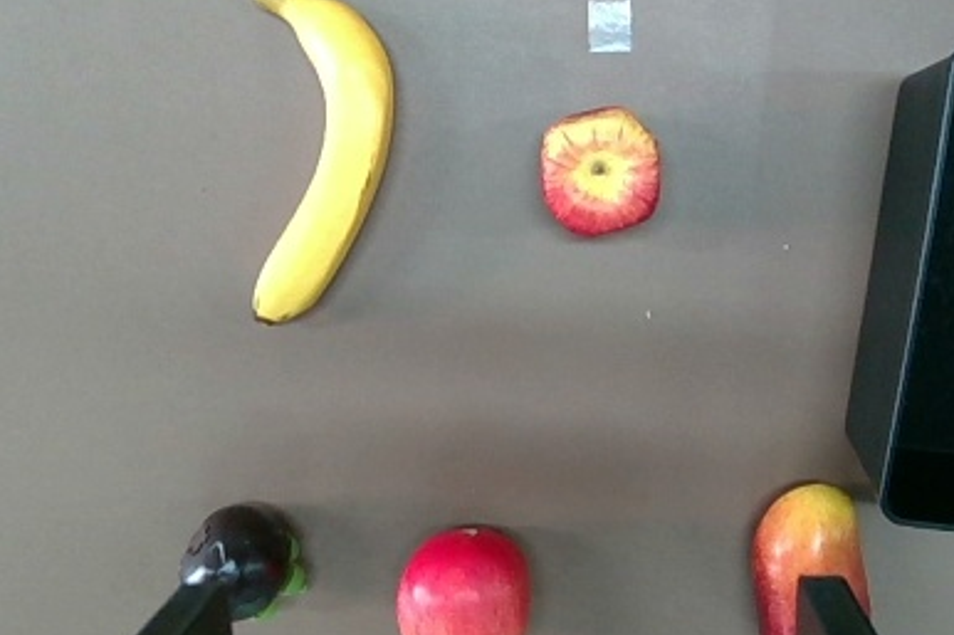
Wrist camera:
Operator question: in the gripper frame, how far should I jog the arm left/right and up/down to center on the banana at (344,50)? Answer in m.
left by 0.118 m, up by 0.133 m

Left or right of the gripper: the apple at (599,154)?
right

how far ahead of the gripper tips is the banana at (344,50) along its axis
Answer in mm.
365 mm

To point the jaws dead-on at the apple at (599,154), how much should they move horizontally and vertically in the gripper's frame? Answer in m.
right by 0.019 m, up by 0.077 m

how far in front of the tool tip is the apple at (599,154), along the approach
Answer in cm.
33.8 cm

